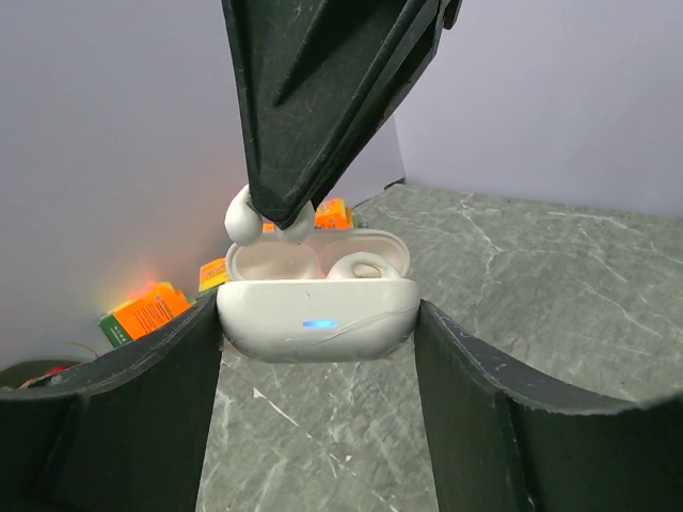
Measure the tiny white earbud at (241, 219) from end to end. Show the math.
Real span ≈ 1.5 cm
Edge pixels: (233, 200), (252, 243)
Apparent span = √((252 − 233)² + (243 − 200)²) = 47 px
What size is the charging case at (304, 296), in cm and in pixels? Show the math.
Real span ≈ 6.4 cm
Edge pixels: (218, 296), (418, 296)
Apparent span = 418 − 218 = 200 px
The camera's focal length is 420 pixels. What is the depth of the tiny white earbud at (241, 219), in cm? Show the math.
Distance from the camera = focal length × real span / apparent span = 420 × 1.5 / 47 = 13.4 cm
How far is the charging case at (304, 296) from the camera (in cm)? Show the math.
Distance from the camera = focal length × real span / apparent span = 420 × 6.4 / 200 = 13.4 cm
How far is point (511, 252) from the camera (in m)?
0.657
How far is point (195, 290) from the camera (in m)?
0.811
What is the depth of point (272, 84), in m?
0.124
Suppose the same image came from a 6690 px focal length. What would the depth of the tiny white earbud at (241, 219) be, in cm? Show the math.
Distance from the camera = focal length × real span / apparent span = 6690 × 1.5 / 47 = 213.5 cm
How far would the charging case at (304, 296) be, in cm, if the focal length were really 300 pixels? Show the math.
Distance from the camera = focal length × real span / apparent span = 300 × 6.4 / 200 = 9.6 cm
